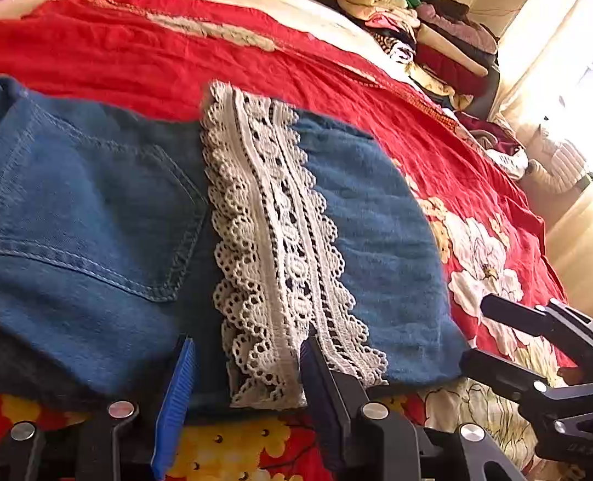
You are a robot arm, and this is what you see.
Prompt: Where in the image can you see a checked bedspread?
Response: not in the image

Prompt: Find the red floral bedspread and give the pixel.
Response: (x=152, y=56)

